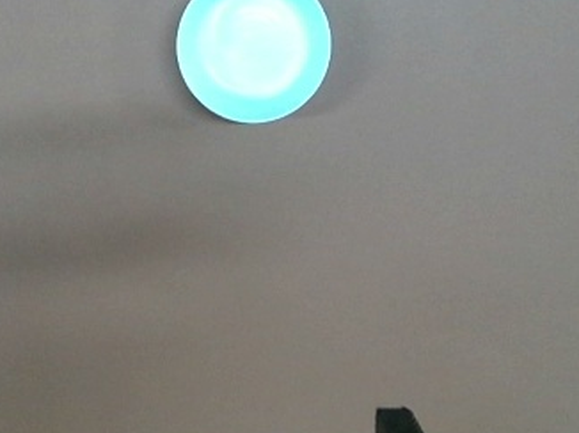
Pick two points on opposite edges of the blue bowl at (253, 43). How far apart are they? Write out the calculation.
Actual size ≈ 12.4 cm
Edge pixels: (176, 45), (331, 45)
Apparent size = 331 - 176 = 155 px
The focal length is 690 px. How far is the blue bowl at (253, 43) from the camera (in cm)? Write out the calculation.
Distance from the camera = focal length * actual size / apparent size = 690 * 12.4 / 155 = 55.2 cm
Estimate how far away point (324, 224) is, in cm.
60.4
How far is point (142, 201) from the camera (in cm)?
60.7
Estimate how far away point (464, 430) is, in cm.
64.3
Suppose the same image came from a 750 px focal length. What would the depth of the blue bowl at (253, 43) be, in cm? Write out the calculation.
Distance from the camera = focal length * actual size / apparent size = 750 * 12.4 / 155 = 60.0 cm
